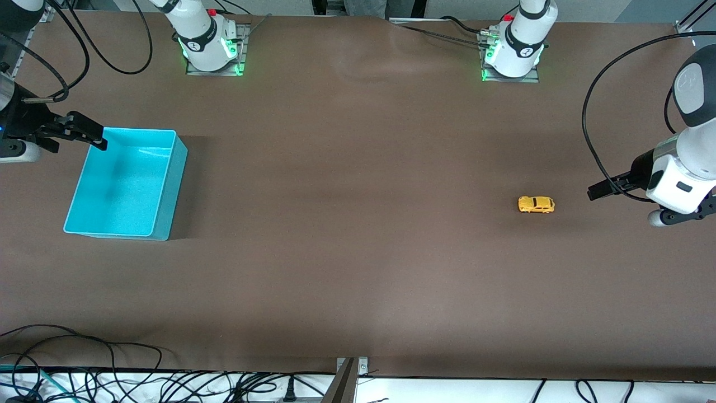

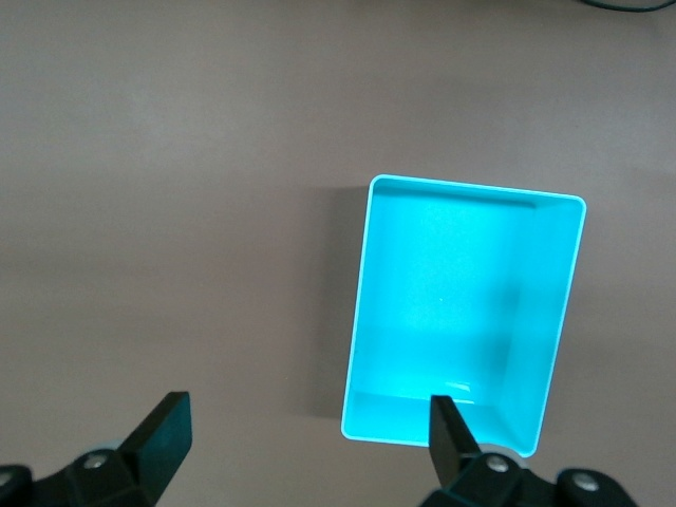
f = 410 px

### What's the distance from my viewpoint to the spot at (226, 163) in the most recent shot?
55.2 centimeters

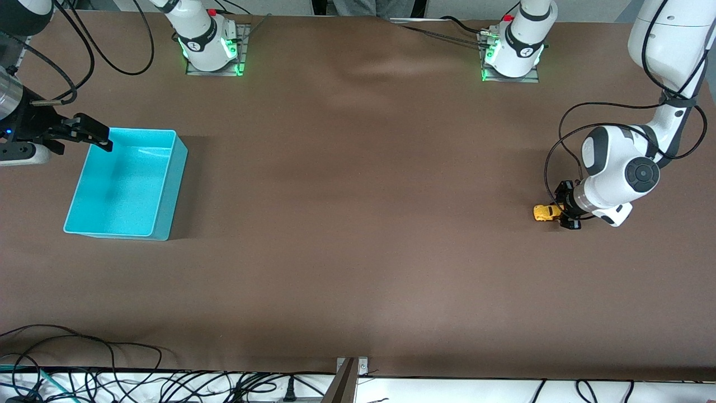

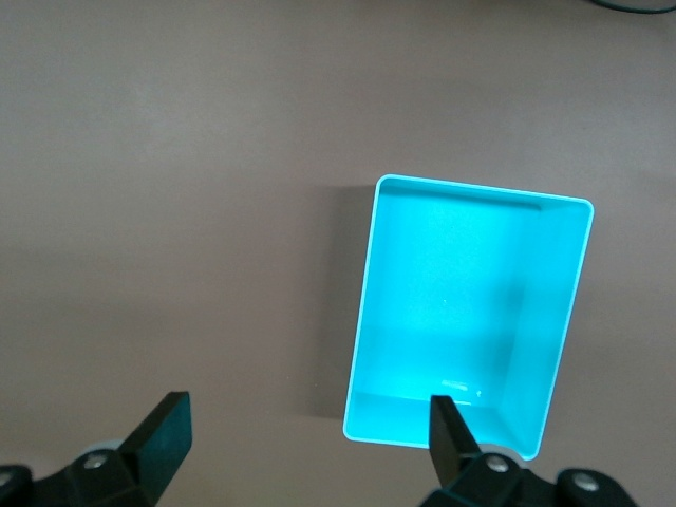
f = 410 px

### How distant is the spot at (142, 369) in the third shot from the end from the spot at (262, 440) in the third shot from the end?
20.7 centimeters

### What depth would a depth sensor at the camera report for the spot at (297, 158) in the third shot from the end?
55.0 centimeters

